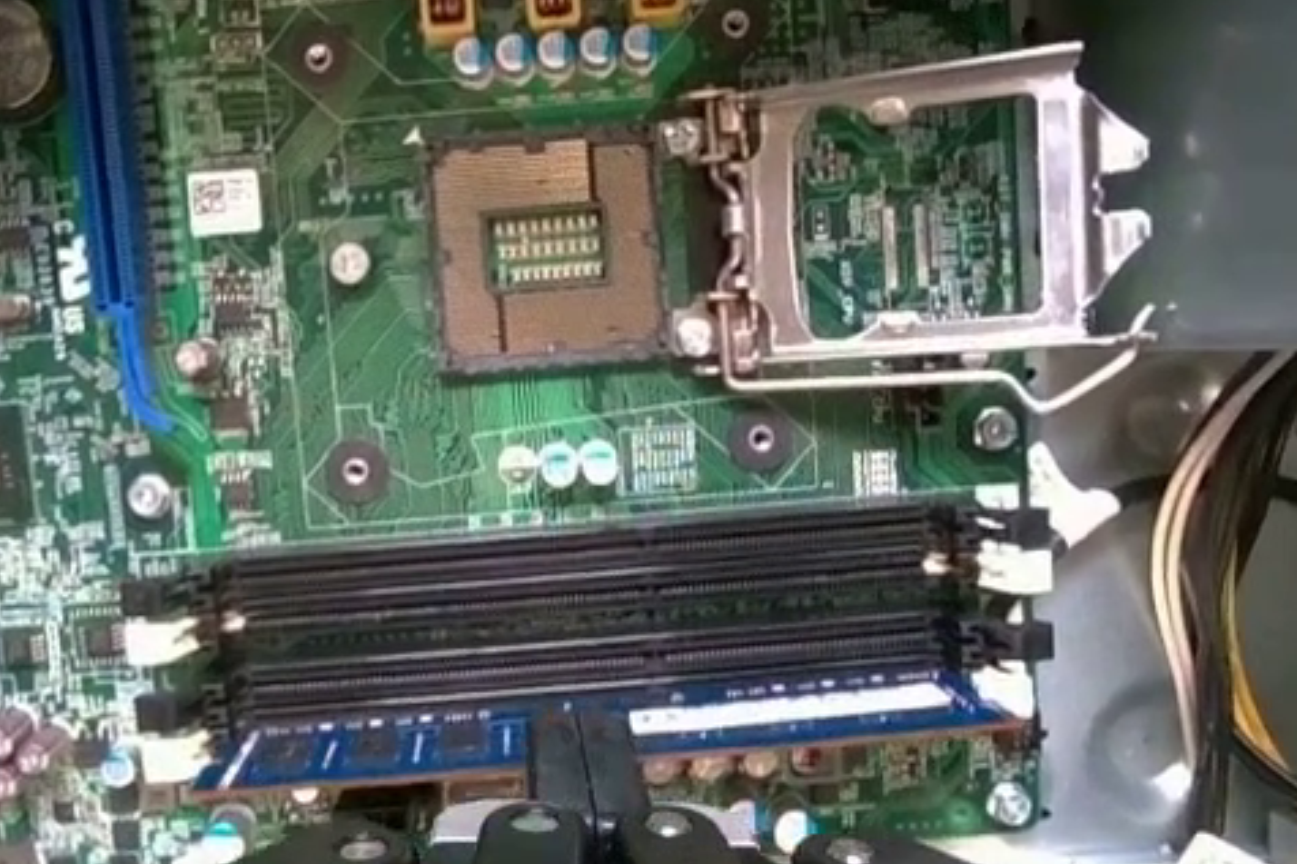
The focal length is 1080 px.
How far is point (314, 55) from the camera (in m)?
0.193
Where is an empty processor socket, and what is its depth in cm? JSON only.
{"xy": [546, 249], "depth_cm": 19.6}
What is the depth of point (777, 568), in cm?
19.7
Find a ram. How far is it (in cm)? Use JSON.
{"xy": [478, 742], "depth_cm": 18.4}
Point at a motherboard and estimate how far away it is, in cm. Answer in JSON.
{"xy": [336, 445], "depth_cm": 20.0}
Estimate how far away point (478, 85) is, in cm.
19.3
